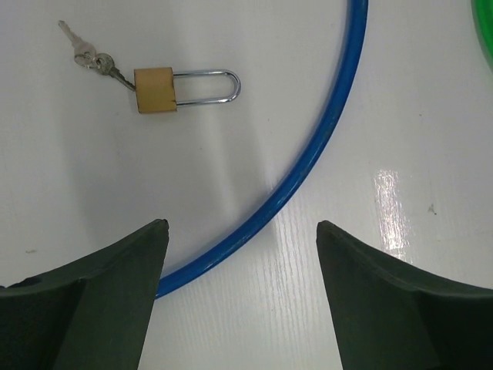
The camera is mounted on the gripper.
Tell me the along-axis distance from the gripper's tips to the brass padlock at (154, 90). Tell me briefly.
Estimated 101 millimetres.
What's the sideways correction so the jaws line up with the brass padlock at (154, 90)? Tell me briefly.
Should be 61 millimetres left.
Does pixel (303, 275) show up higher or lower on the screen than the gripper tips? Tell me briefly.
In the picture, pixel (303, 275) appears lower than the gripper tips.
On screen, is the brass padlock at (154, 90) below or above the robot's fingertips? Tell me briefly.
The brass padlock at (154, 90) appears above the robot's fingertips in the photo.
